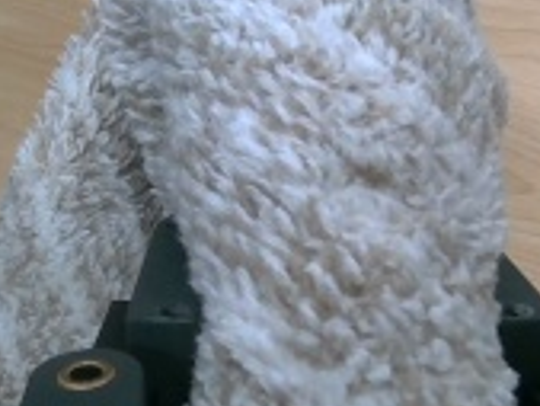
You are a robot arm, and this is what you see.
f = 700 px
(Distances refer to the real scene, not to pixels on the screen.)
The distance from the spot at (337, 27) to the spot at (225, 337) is 40 millimetres.
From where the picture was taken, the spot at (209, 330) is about 75 millimetres away.
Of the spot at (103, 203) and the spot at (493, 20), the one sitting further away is the spot at (493, 20).
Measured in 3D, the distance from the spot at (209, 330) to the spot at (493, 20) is 201 millimetres.
